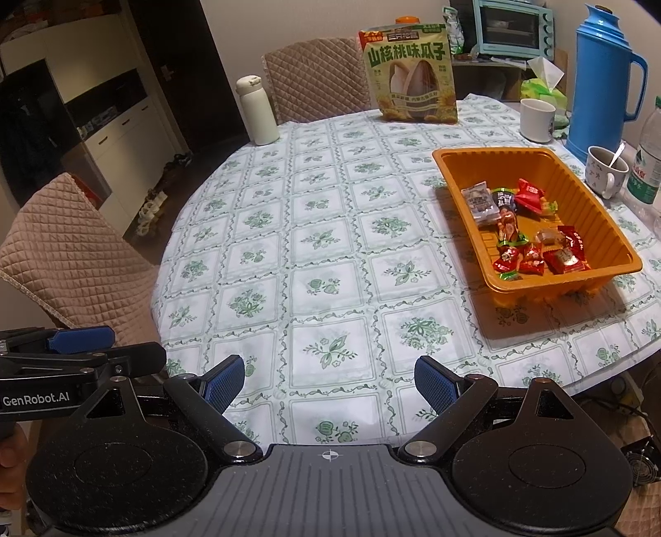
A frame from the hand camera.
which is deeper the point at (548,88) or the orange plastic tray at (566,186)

My answer is the point at (548,88).

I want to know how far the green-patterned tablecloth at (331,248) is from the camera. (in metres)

Its depth is about 0.414 m.

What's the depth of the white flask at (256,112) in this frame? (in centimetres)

Estimated at 65.6 cm.

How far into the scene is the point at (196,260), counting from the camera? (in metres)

Approximately 0.467 m.

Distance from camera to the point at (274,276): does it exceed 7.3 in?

yep

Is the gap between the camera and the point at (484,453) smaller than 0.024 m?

nope

